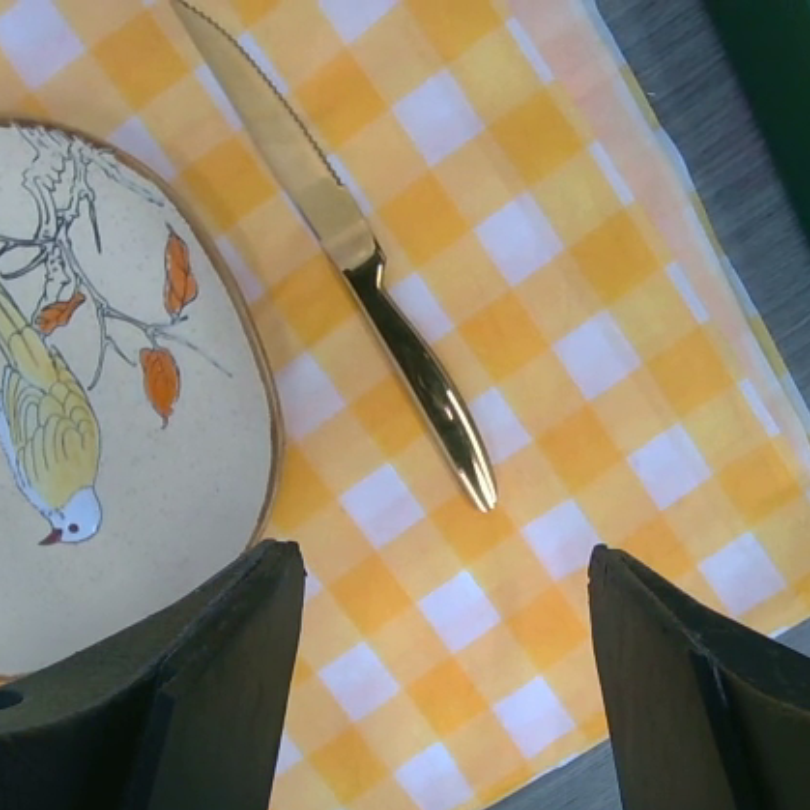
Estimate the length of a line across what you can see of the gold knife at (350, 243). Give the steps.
True size ≈ 1.9 cm
Opposite edges: (328, 257), (371, 231)
Size in pixels = √((371 - 328)² + (257 - 231)²) = 50 px
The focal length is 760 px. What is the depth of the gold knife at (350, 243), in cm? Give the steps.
Depth = focal length · true size / size in pixels = 760 · 1.9 / 50 = 28.9 cm
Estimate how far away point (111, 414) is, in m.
0.281
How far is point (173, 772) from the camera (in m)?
0.081
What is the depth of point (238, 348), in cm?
27.0
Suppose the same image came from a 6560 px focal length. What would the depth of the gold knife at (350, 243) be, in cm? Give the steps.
Depth = focal length · true size / size in pixels = 6560 · 1.9 / 50 = 249.3 cm
